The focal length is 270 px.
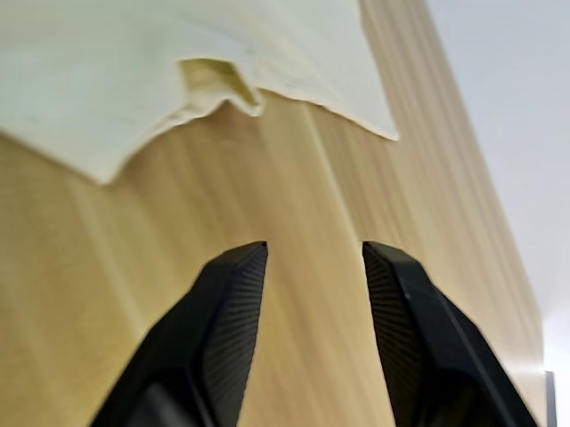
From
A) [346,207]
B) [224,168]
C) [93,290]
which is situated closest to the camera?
[93,290]

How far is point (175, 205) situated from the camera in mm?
143

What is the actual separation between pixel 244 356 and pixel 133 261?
79 millimetres

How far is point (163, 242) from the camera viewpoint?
5.29 inches

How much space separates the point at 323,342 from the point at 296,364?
0.029 meters

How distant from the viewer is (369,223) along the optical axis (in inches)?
10.25

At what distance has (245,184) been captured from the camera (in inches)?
7.06

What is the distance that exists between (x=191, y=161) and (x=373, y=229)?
17.7 centimetres

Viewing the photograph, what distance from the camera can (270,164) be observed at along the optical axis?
0.200m

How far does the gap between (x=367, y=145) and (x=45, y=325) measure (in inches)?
11.65

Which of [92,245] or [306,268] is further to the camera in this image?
[306,268]

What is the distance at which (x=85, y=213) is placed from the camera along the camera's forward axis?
116 millimetres

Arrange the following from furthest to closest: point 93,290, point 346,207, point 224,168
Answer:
point 346,207 > point 224,168 > point 93,290

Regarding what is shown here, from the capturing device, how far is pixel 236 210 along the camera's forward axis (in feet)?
0.554

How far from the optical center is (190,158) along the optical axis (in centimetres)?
15.6

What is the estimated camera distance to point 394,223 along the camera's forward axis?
287mm

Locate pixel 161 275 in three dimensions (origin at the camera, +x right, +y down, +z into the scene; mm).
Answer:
(-62, 22, 130)

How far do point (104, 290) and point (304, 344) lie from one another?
116 millimetres

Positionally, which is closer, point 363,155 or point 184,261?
point 184,261

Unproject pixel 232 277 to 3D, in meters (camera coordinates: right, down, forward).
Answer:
(-0.015, 0.012, 0.069)

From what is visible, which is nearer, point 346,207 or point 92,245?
point 92,245

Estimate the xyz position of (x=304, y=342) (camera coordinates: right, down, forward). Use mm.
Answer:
(8, 72, 175)

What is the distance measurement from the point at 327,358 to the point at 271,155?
0.150 meters
